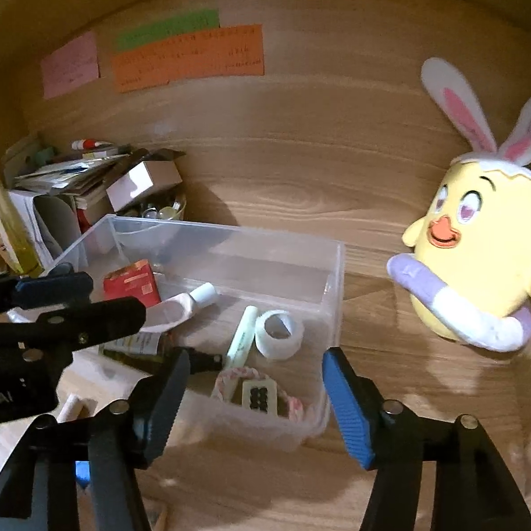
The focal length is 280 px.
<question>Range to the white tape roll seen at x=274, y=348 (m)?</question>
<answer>0.214 metres</answer>
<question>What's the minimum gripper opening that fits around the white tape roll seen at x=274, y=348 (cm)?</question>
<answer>3.8 centimetres</answer>
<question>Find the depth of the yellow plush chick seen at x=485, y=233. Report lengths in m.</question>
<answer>0.149 metres</answer>
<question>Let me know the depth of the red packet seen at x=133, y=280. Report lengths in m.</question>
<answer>0.265 metres</answer>
